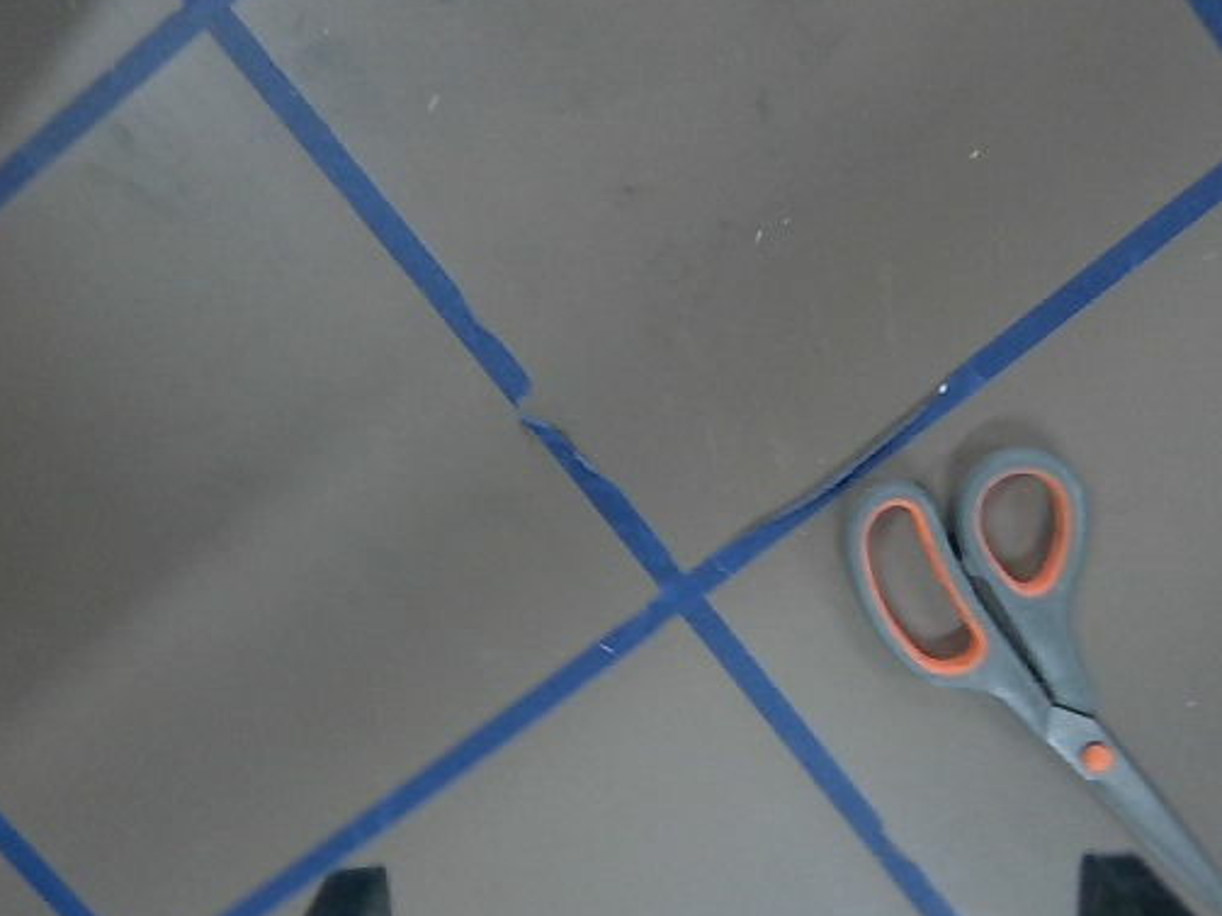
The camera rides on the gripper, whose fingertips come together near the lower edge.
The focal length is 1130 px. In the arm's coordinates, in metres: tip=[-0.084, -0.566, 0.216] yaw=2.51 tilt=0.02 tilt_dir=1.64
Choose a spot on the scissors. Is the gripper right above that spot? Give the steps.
Scissors: at (1014, 654)
Going straight down, the gripper lands at: (677, 576)
Offset right in the image: about 0.109 m
Offset up in the image: about -0.028 m
Image right, in the arm's axes = (cos(yaw), sin(yaw)) = (cos(2.51), sin(2.51)) = (-0.807, 0.590)
Image up, in the arm's axes = (-sin(yaw), cos(yaw)) = (-0.590, -0.807)
Move = offset right * image right + offset up * image up = 0.109 * (-0.807, 0.590) + (-0.028) * (-0.590, -0.807) = (-0.071, 0.087) m
New position = tip + move = (-0.084, -0.566) + (-0.071, 0.087) = (-0.155, -0.479) m
Distance to move = sqrt((-0.071)^2 + 0.087^2) = 0.112 m
Lined up (within 0.02 m)? 0.112 >= 0.02, so no
